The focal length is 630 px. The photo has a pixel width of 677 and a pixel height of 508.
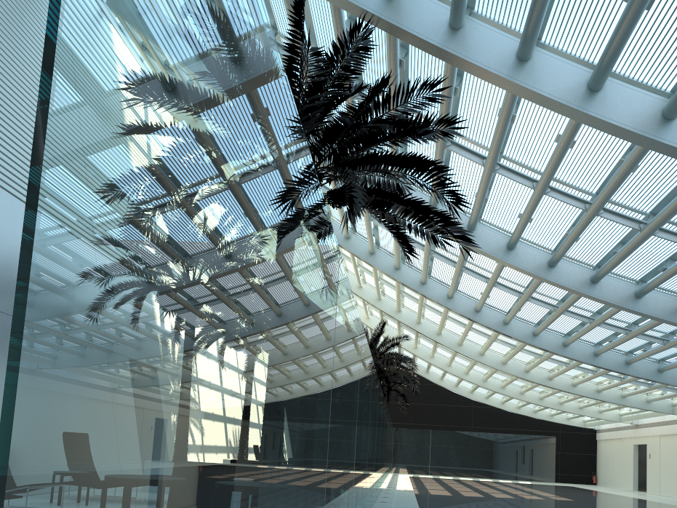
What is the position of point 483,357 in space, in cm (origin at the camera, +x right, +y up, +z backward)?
(586, -414, -2536)

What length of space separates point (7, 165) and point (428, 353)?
74.4 feet

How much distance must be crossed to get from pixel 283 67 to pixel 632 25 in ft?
18.8

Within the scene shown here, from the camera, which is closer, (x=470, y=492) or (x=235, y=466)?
(x=235, y=466)

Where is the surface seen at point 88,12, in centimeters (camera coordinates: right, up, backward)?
(-42, 39, -117)

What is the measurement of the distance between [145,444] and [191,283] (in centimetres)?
46

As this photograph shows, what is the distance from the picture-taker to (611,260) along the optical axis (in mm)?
12428

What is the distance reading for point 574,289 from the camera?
1370cm

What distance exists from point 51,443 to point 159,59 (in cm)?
87

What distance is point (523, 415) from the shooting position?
36.5 metres

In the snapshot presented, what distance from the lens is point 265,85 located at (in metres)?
2.47

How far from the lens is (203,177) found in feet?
5.75

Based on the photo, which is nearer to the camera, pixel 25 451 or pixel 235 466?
pixel 25 451

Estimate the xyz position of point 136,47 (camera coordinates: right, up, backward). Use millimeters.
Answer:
(-398, 396, -1355)

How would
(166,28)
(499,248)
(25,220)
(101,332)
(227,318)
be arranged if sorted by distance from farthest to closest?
(499,248) > (227,318) > (166,28) > (101,332) > (25,220)

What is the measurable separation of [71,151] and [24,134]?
569 inches

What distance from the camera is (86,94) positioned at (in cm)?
115

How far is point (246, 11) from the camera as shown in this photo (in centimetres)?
221

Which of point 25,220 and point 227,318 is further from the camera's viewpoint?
point 227,318

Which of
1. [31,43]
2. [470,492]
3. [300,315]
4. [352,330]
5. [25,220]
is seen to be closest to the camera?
[25,220]

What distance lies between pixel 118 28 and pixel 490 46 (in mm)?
8058

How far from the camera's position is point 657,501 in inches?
840

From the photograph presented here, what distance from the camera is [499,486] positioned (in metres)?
26.6
